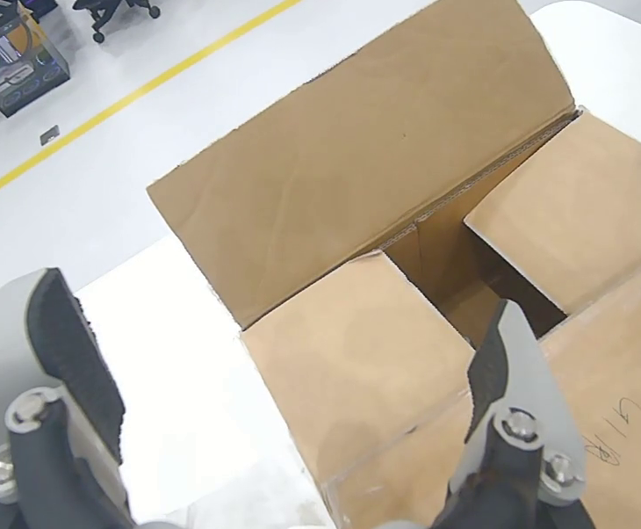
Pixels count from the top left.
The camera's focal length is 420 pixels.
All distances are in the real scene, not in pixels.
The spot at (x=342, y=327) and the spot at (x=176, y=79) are 212.2 cm apart.
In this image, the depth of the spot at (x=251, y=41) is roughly 203.9 cm.
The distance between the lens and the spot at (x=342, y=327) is 27.8 cm.
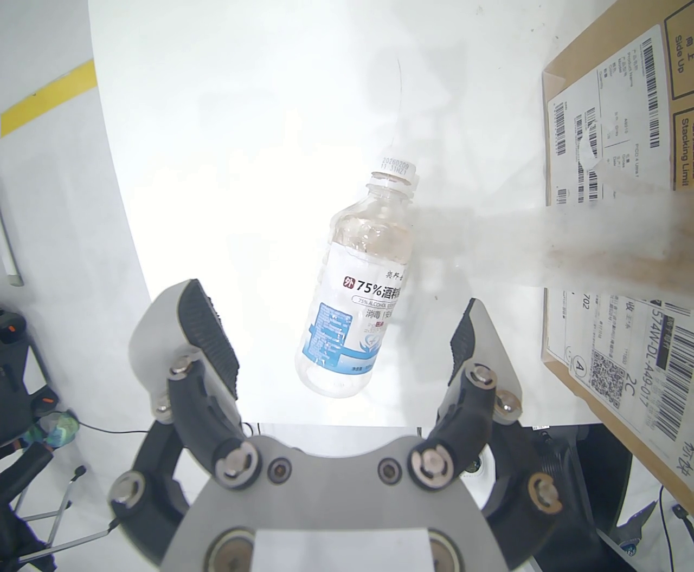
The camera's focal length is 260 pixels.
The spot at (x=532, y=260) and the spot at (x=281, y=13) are 28.3 cm apart.
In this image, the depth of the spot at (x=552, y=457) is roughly 61.6 cm.
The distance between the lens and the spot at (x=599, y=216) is 14.0 cm.
